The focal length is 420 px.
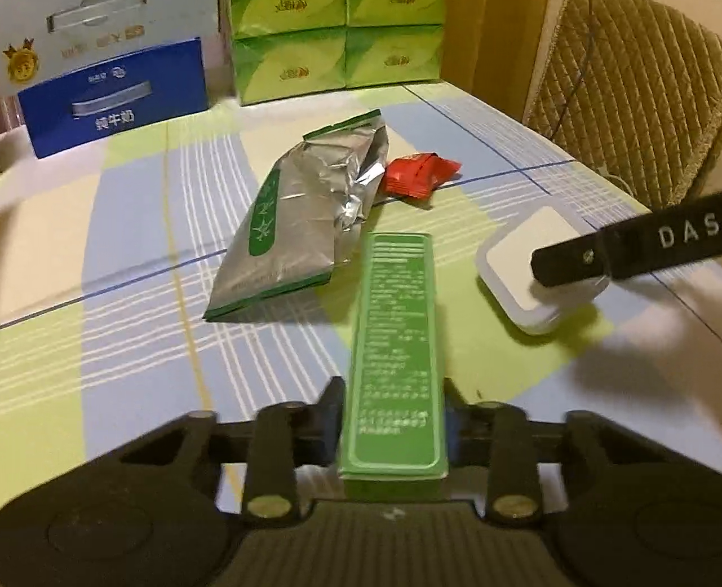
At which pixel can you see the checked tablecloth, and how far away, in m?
[115,331], 0.215 m

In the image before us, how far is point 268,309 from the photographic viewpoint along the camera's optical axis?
9.09 inches

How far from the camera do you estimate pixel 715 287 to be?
24.7 centimetres

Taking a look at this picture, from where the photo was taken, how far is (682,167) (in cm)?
56.7

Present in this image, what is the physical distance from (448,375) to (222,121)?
1.198 feet

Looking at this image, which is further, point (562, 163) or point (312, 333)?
point (562, 163)

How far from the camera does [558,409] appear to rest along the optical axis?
0.184m

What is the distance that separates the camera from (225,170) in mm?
339

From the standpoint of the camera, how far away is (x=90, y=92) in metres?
0.357

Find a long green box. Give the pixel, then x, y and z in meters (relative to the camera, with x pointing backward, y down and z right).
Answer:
[397,331], at (-0.142, 0.013, 0.012)

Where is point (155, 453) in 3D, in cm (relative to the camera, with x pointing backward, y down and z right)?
(-8.1, 3.5, -4.6)

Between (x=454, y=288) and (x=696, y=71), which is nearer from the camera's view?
(x=454, y=288)

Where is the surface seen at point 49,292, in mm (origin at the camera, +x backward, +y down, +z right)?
(-233, 1, -217)

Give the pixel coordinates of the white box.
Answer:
(521, 263)

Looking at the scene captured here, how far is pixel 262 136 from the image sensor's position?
384 mm

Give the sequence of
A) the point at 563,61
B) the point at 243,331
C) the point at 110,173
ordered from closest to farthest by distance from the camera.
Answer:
the point at 243,331
the point at 110,173
the point at 563,61

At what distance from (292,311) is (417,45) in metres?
0.412

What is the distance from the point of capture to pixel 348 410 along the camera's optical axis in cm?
12.0

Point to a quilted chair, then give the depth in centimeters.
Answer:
(639, 94), 60.0 centimeters

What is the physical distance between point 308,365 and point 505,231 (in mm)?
127

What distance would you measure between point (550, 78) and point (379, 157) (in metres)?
0.711
